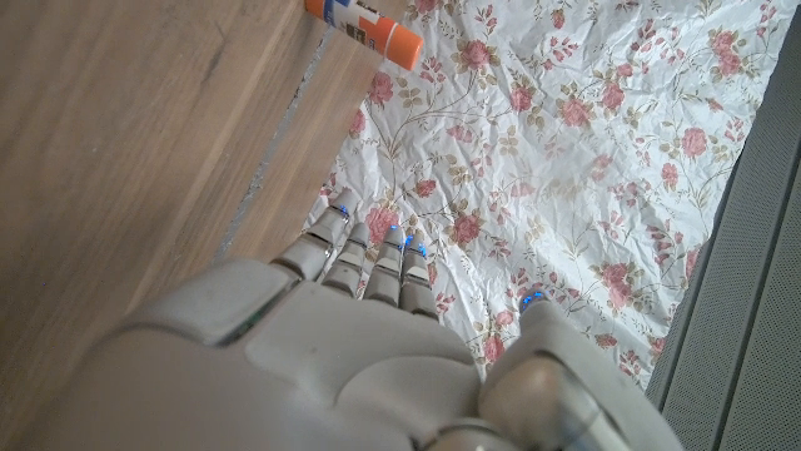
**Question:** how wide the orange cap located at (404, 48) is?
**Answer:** 1.0 inches

